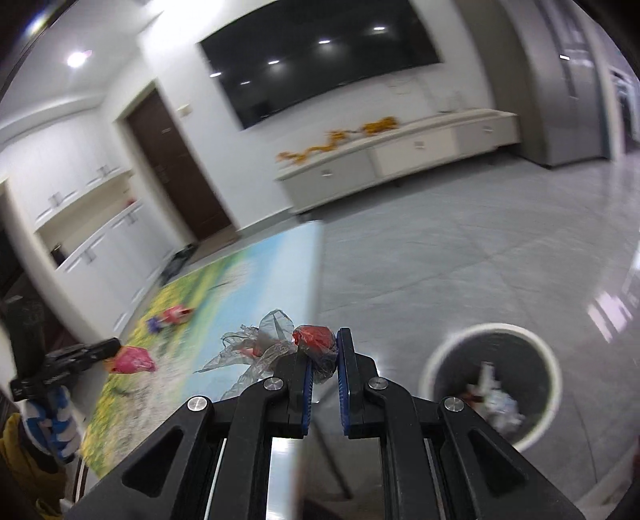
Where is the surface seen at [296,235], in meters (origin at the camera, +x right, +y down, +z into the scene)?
(-0.058, -0.075, 0.496)

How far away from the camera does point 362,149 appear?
1.390 meters

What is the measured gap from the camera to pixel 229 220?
8.701 ft

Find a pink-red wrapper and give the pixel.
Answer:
[134,360]

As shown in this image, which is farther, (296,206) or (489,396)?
(296,206)

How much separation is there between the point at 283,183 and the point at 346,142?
0.523m

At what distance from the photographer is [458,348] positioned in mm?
384

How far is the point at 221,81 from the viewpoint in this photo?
1.233m

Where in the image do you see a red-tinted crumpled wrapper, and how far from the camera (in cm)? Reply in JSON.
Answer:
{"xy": [314, 340], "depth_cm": 10.8}

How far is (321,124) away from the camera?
1.530 m

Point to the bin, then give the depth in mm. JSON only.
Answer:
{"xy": [434, 362], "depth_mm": 372}

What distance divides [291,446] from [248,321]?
0.203 meters

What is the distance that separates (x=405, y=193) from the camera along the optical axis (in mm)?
1509

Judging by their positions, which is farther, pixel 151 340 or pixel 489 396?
pixel 151 340

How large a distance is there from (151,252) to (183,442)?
2.882 m

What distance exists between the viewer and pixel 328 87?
132.3 cm

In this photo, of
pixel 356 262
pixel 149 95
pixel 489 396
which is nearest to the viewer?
pixel 489 396

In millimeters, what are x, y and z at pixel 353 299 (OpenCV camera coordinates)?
(112, 108, 969)

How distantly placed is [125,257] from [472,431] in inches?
107.06

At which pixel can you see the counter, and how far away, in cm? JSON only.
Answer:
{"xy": [276, 255], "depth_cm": 46.6}

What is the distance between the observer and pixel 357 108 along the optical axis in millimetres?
1451
